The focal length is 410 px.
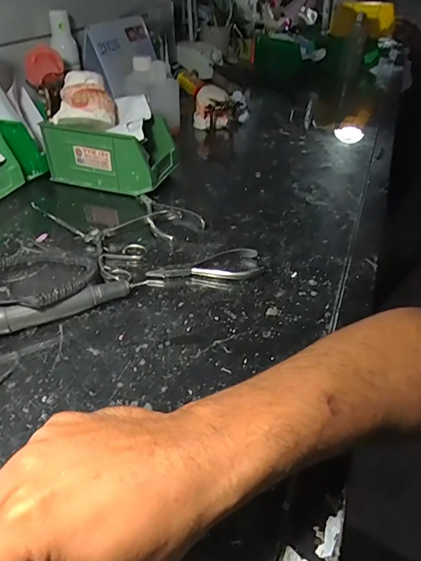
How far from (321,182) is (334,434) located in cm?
48.7

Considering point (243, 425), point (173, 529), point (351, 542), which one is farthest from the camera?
point (351, 542)

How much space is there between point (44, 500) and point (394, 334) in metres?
0.226

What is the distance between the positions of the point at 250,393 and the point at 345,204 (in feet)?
1.412

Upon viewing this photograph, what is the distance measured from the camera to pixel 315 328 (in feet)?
1.280

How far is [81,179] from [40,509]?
1.765ft

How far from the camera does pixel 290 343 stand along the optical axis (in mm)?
375

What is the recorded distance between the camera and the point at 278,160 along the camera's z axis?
717mm

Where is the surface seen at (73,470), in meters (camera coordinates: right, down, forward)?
(-0.055, 0.077, 0.166)

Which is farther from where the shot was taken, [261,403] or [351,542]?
[351,542]

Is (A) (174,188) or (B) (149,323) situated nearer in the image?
(B) (149,323)

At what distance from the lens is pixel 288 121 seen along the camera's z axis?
140.8cm

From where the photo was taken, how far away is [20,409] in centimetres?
31.6

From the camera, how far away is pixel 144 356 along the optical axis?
36.0cm

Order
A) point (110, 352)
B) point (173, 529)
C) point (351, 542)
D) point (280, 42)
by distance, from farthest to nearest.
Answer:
point (280, 42) > point (351, 542) > point (110, 352) > point (173, 529)

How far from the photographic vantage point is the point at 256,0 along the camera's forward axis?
6.709 ft

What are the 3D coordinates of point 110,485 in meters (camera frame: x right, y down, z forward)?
(-0.040, 0.082, 0.165)

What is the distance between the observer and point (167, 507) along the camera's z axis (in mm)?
172

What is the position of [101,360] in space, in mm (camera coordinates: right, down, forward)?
(-95, 69, 356)

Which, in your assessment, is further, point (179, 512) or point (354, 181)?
point (354, 181)

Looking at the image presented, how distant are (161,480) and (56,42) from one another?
0.860 metres

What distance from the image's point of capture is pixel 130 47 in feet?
3.047

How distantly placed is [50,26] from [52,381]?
73.5cm
